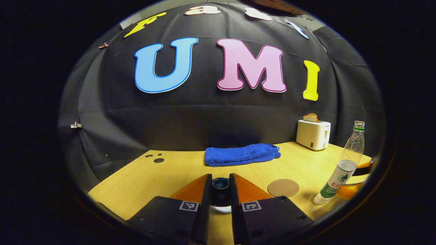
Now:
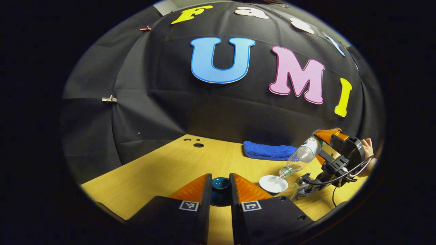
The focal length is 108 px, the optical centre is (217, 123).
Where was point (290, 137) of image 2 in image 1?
[258, 135]
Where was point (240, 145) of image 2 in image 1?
[203, 153]
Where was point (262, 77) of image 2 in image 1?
[209, 75]
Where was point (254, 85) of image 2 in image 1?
[201, 86]
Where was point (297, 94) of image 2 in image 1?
[253, 86]
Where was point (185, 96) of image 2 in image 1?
[135, 111]
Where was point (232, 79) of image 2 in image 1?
[175, 84]
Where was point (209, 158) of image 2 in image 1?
[167, 173]
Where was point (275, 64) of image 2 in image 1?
[222, 58]
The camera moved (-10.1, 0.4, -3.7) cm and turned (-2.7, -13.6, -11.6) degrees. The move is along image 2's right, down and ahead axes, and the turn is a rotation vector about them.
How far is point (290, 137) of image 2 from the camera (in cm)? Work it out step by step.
In image 1: (258, 135)
Lens distortion: too large to triangulate
Depth by eye ≈ 49.6 cm
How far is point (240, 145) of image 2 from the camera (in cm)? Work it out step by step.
In image 1: (203, 153)
Lens distortion: too large to triangulate
Depth by eye ≈ 58.4 cm
